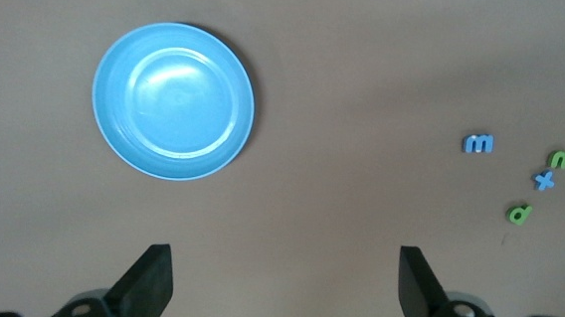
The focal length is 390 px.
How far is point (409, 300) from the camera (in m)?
0.135
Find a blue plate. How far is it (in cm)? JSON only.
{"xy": [172, 93], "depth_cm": 49.7}
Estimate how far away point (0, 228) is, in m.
0.535
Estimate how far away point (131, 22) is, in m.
0.480
